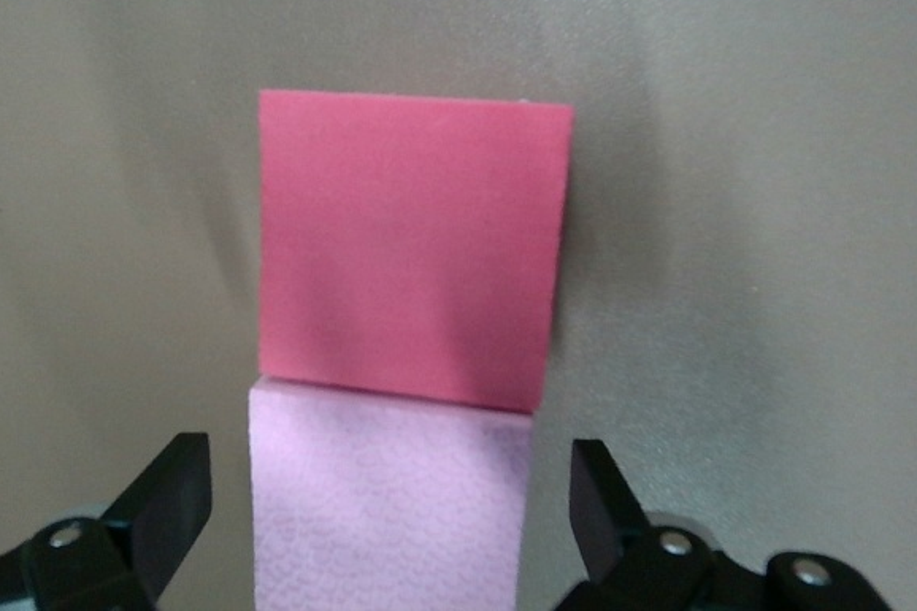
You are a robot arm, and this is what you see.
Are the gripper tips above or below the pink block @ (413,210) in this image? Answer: Below
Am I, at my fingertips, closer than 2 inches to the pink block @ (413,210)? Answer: Nope
